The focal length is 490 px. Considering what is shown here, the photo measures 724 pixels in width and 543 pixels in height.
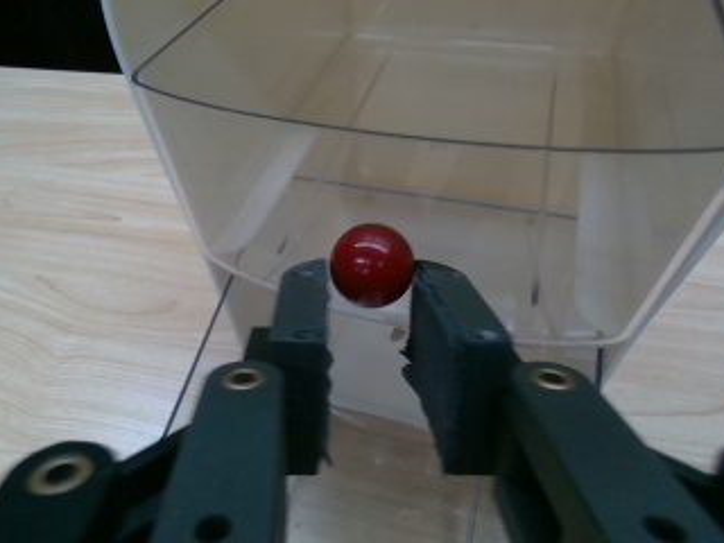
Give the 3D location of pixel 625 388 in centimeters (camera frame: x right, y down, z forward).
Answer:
(12.0, 5.3, 23.3)

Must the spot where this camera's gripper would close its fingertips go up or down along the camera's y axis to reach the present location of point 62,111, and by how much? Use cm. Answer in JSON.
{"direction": "up", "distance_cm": 15.2}

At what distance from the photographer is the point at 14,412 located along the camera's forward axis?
23.3 cm

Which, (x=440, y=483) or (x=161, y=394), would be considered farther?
(x=161, y=394)

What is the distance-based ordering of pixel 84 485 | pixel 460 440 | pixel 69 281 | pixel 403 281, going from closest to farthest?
pixel 84 485, pixel 460 440, pixel 403 281, pixel 69 281

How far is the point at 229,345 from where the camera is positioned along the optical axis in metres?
0.255

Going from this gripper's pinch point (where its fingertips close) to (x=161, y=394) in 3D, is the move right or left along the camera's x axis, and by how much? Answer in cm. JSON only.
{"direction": "left", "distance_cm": 10.0}

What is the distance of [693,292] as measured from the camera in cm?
26.7

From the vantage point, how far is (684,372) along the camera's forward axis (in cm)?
23.7

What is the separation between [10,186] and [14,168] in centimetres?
2.4

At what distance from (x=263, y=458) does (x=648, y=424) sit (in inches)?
8.64

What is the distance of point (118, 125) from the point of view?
0.404 meters

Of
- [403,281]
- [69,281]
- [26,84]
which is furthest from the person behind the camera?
[26,84]

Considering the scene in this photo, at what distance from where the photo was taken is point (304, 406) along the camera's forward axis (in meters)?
0.075

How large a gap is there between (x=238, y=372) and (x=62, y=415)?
0.704 ft

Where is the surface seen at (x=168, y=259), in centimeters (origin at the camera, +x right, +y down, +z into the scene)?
(-12.0, -0.8, 29.8)

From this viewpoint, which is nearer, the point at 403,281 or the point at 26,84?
the point at 403,281

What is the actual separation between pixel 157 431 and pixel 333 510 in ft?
0.298

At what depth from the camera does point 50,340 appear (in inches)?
10.28

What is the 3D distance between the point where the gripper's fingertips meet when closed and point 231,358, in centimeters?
15.8

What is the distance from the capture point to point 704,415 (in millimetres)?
223

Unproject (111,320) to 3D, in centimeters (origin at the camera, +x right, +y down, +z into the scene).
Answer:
(-14.2, 2.8, 26.9)

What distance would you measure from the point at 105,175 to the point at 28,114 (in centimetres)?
14.8

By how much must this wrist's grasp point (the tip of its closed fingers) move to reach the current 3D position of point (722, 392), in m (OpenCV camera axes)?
(0.160, 0.048, 0.117)

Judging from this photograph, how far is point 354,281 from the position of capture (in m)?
0.101

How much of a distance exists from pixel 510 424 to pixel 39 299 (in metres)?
0.299

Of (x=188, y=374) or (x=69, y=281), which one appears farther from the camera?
(x=69, y=281)
